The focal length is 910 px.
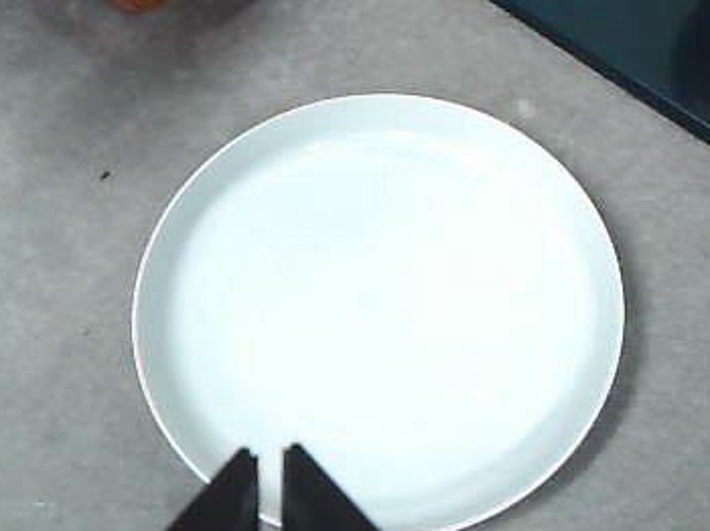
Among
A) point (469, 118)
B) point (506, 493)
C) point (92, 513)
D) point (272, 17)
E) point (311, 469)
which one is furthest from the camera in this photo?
point (272, 17)

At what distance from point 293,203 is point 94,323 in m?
0.099

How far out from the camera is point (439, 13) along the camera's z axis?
0.430m

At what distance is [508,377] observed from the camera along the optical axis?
35.0 centimetres

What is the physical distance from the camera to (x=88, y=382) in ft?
1.206

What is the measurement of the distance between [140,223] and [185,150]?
0.041 meters

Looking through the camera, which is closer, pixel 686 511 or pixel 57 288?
pixel 686 511

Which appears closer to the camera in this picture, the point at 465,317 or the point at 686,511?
the point at 686,511

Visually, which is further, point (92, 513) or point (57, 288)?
point (57, 288)

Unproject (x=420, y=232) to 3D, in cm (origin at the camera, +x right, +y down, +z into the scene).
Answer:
(2.7, -1.4, 37.9)

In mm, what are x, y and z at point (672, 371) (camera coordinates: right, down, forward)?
(115, 39, 348)

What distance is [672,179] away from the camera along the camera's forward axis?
38.2 centimetres

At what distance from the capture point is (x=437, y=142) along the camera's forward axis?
39.1 centimetres

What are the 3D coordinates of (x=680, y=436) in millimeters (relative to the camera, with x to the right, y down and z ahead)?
(114, 61, 338)

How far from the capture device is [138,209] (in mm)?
400

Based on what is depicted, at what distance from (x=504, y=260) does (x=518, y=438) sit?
0.235 ft

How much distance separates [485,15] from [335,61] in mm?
71

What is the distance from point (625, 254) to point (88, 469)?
227 millimetres

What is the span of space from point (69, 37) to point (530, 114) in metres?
0.228

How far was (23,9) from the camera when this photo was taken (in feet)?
1.505

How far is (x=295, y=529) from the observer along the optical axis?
0.100m

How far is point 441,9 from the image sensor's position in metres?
0.431

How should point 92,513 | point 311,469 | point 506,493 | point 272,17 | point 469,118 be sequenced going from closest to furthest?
point 311,469 → point 506,493 → point 92,513 → point 469,118 → point 272,17
